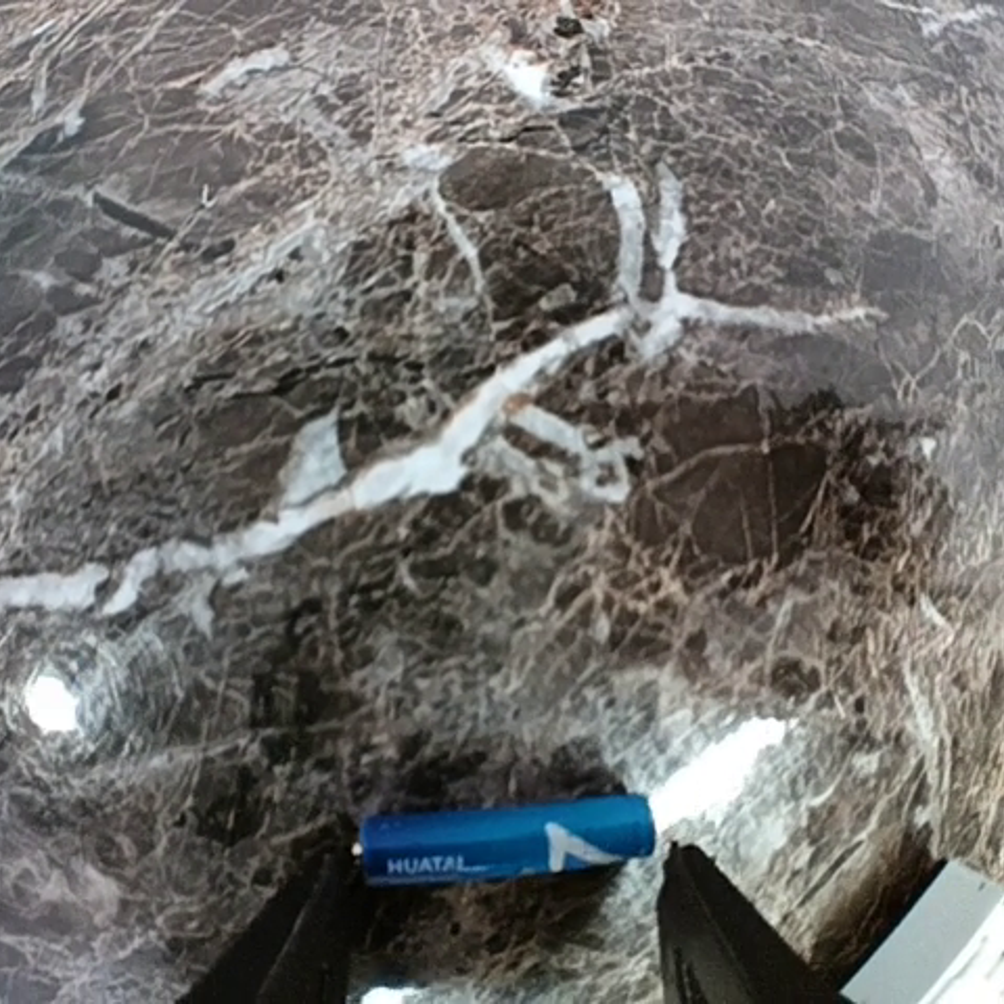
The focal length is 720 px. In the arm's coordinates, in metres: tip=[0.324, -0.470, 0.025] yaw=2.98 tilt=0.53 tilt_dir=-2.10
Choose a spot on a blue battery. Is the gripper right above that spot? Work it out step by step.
Blue battery: at (475, 846)
Going straight down, the gripper lands at: (505, 885)
Gap right in the picture ≈ -0.004 m
Gap up in the picture ≈ 0.007 m
Picture right, in the arm's axes = (cos(yaw), sin(yaw)) = (cos(2.98), sin(2.98)) = (-0.987, 0.161)
Picture up, in the arm's axes = (-sin(yaw), cos(yaw)) = (-0.161, -0.987)
Move = gap right × picture right + gap up × picture up = -0.004 × (-0.987, 0.161) + 0.007 × (-0.161, -0.987) = (0.003, -0.008) m
New position = tip + move = (0.324, -0.470) + (0.003, -0.008) = (0.327, -0.478) m
Distance to move = √(0.003² + (-0.008)²) = 0.009 m
Lined up (within 0.02 m)? 0.009 < 0.02, so yes
